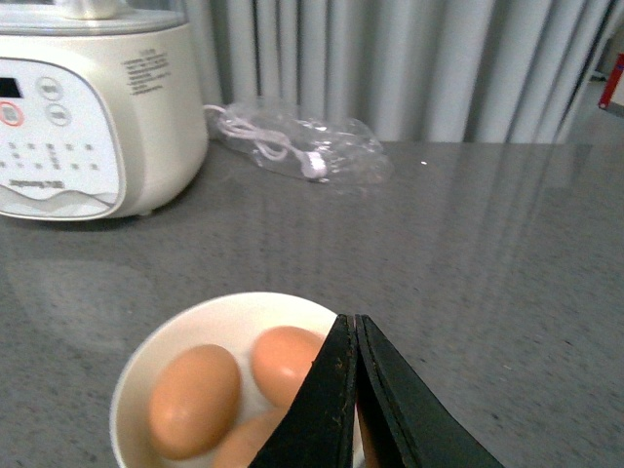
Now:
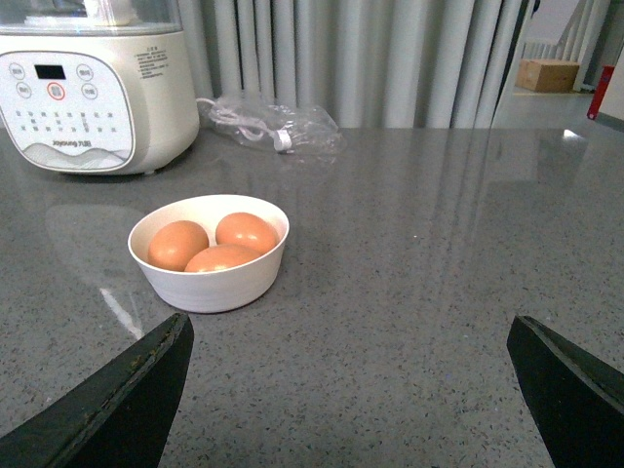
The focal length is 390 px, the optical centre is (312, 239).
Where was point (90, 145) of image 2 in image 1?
[62, 187]
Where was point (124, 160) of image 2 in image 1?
[110, 205]
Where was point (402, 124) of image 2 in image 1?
[451, 136]
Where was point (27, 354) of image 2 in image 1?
out of view
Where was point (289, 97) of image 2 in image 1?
[316, 101]
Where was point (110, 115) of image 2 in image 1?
[89, 147]
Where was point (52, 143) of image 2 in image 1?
[9, 183]
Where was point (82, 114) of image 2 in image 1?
[49, 146]
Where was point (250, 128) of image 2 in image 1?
[269, 144]
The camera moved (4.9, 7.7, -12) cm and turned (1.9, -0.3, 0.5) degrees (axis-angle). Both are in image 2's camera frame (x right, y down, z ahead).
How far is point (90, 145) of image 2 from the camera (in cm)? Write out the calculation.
Match in image 1: (62, 187)
Lens distortion: small
With the camera's turn undone = (62, 187) rotated by (-1.9, 0.3, -0.5) degrees = (65, 202)
Parallax in y = 202 − 145 = 57 px
Pixels from centre = 202 − 239 = -37 px
Depth = (focal length × move down − pixels from centre × move ahead) / parallax = (390 × 7.7 − (-37) × (-12)) / 57 = (3003 − 444) / 57 = 2559 / 57 = 44.9 cm
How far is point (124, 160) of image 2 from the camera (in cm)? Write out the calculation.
Match in image 1: (110, 205)
Lens distortion: small
With the camera's turn undone = (110, 205) rotated by (-1.9, 0.3, -0.5) degrees = (113, 220)
Parallax in y = 220 − 160 = 60 px
Pixels from centre = 220 − 239 = -19 px
Depth = (focal length × move down − pixels from centre × move ahead) / parallax = (390 × 7.7 − (-19) × (-12)) / 60 = (3003 − 228) / 60 = 2775 / 60 = 46.2 cm
